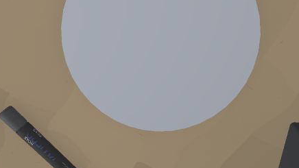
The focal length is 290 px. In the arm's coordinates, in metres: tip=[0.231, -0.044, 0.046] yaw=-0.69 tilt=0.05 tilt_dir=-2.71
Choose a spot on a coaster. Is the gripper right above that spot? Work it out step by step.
Coaster: pixel (160, 40)
Going straight down, the gripper lands at: (146, 64)
Error right in the picture ≈ 0.008 m
Error up in the picture ≈ 0.013 m
Picture right, in the arm's axes = (cos(yaw), sin(yaw)) = (cos(-0.69), sin(-0.69)) = (0.771, -0.637)
Picture up, in the arm's axes = (-sin(yaw), cos(yaw)) = (0.637, 0.771)
Move = error right × picture right + error up × picture up = 0.008 × (0.771, -0.637) + 0.013 × (0.637, 0.771) = (0.014, 0.005) m
New position = tip + move = (0.231, -0.044) + (0.014, 0.005) = (0.245, -0.039) m
Distance to move = √(0.014² + 0.005²) = 0.015 m
Lined up (within 0.02 m)? 0.015 < 0.02, so yes
